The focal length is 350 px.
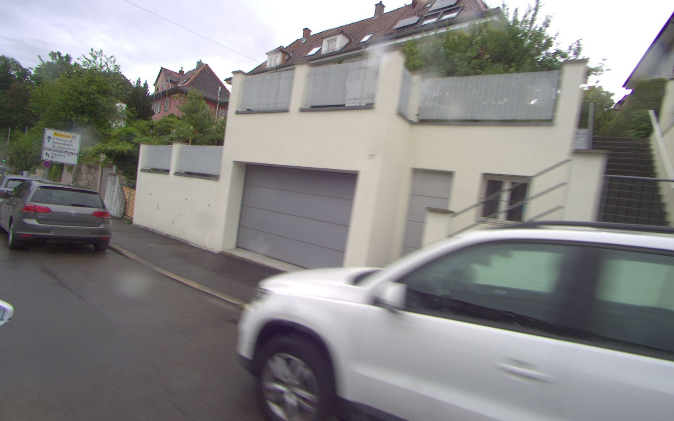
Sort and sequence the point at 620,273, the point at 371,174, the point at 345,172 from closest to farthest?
the point at 620,273
the point at 371,174
the point at 345,172

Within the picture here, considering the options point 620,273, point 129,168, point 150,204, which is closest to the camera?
point 620,273

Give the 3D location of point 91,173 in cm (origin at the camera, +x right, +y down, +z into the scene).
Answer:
(-1616, -291, 2266)

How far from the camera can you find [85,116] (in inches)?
1168

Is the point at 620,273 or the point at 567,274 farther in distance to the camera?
the point at 567,274

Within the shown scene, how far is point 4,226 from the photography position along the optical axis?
810 centimetres

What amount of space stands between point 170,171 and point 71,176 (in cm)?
2083

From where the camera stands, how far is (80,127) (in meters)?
30.0

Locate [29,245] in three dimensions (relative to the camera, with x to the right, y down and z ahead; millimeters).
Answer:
(-6305, 504, 7064)

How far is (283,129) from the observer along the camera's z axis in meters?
8.17

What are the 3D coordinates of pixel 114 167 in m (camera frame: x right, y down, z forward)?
(-13.27, -3.01, 20.52)

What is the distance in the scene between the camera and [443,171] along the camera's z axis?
23.9ft

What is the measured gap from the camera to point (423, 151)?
290 inches

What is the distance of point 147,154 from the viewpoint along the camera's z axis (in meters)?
13.0

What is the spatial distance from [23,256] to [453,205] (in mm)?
8529

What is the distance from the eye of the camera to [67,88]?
2801 centimetres

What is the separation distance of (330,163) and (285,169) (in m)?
1.77

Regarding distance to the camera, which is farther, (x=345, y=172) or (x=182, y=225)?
(x=182, y=225)

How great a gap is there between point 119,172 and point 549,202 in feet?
60.3

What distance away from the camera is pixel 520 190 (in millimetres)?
6536

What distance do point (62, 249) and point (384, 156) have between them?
280 inches

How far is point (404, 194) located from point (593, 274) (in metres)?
5.99

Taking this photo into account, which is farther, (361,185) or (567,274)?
(361,185)
